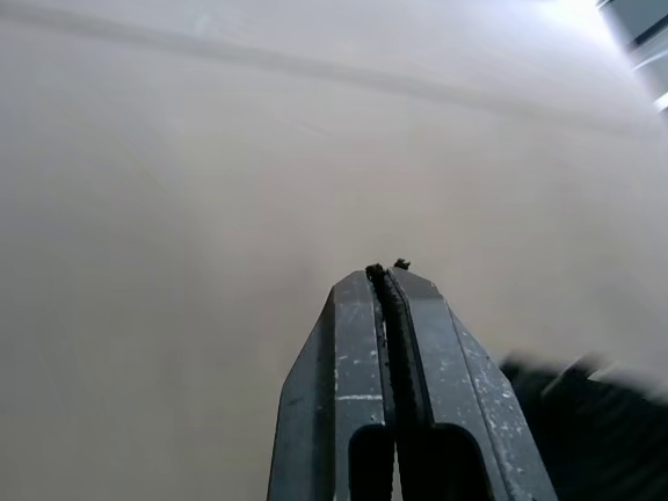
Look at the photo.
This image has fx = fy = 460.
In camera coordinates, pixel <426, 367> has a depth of 2.5 inches.
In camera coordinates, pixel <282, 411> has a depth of 2.4 inches.
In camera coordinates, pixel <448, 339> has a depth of 2.7 inches.
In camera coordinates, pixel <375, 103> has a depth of 7.6 inches.
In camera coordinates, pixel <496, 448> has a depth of 2.2 inches.
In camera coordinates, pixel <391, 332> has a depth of 2.9 inches.
